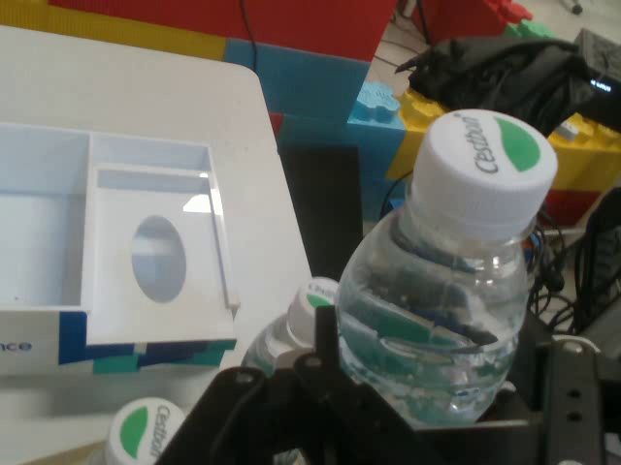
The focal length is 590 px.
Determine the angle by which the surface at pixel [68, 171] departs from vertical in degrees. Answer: 0°
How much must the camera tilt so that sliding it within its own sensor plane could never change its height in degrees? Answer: 49°
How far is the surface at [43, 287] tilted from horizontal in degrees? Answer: 1°
